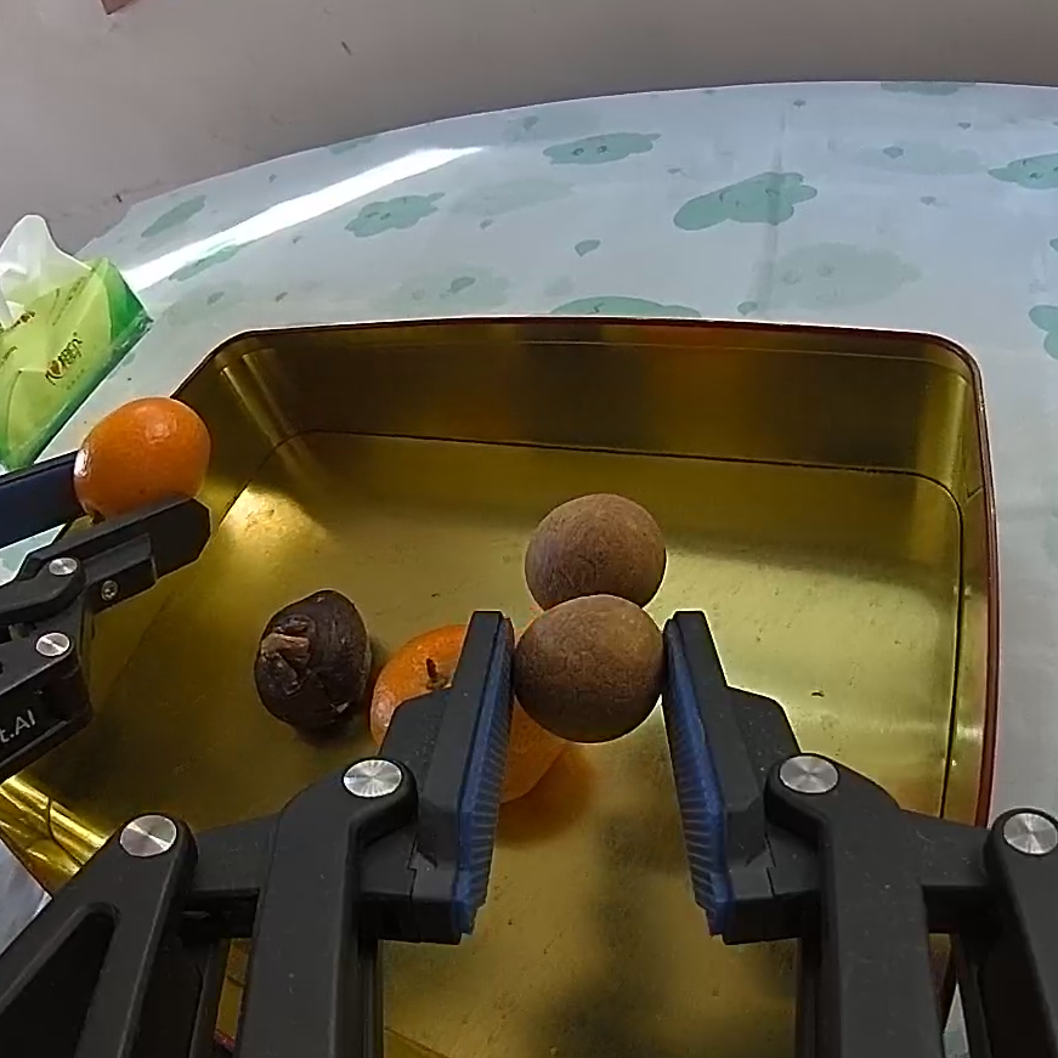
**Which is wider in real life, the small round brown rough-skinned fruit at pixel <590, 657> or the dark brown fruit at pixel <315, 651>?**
The dark brown fruit

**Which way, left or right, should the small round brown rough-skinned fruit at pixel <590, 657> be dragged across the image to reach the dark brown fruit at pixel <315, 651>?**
Left

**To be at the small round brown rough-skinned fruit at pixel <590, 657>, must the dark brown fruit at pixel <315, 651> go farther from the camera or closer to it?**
Closer

